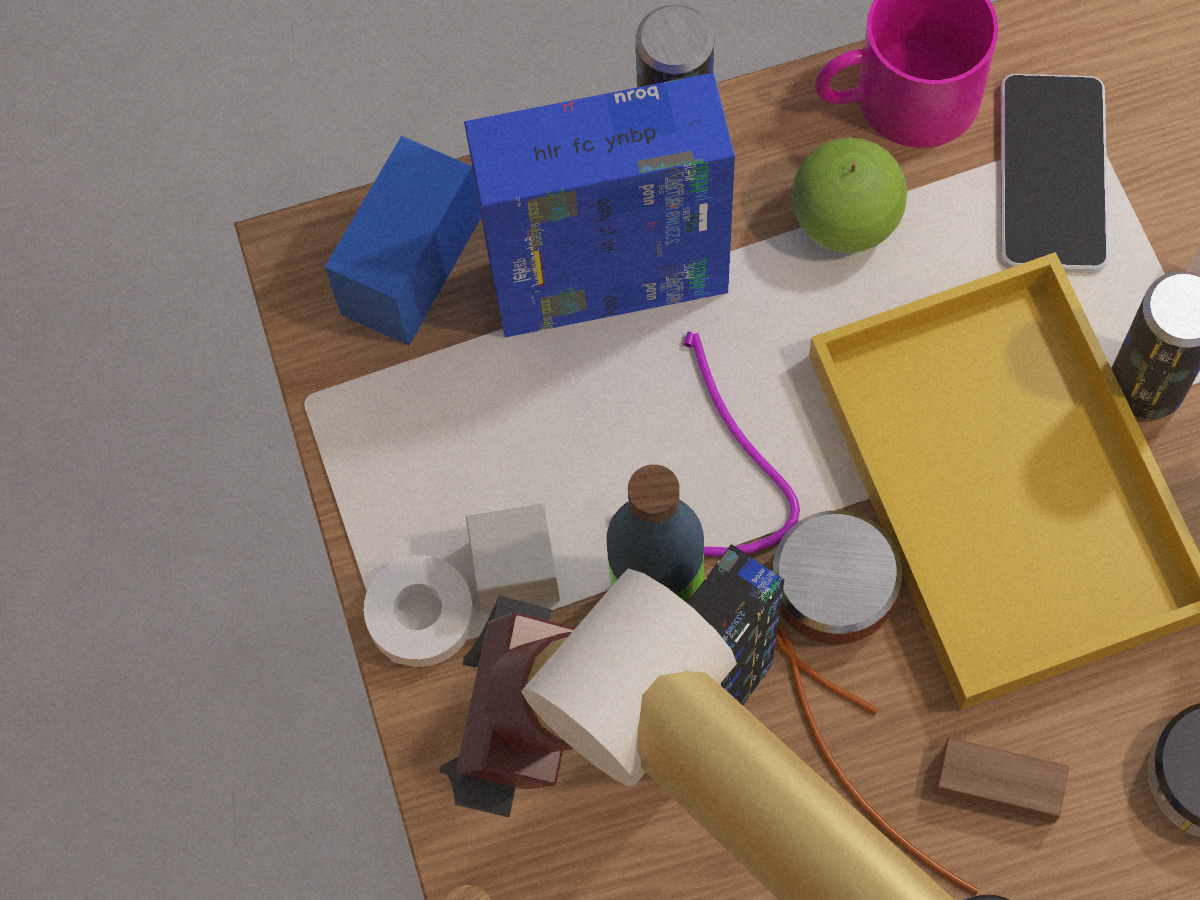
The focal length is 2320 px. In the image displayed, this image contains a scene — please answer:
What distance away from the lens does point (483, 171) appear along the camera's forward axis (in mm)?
1437

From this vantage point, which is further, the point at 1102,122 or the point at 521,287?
the point at 1102,122

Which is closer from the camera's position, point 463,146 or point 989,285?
point 989,285

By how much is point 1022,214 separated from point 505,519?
0.433m

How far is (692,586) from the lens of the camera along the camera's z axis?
1.446m

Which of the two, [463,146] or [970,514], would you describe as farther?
[463,146]

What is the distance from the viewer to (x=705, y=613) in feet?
4.429

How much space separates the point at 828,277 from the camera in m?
1.630

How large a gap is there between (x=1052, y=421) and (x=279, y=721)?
1094mm

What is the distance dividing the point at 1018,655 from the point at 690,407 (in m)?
0.279

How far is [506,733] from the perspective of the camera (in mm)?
1241

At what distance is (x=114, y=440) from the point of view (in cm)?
253.2

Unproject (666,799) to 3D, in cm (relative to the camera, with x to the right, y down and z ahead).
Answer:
(4.3, 22.7, 150.6)

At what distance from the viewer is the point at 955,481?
5.153 ft

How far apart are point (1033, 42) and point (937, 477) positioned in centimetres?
35.0

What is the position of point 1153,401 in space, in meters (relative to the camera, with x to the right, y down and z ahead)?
(0.370, -0.032, 1.550)

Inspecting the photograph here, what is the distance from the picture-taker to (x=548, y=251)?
1.507 metres
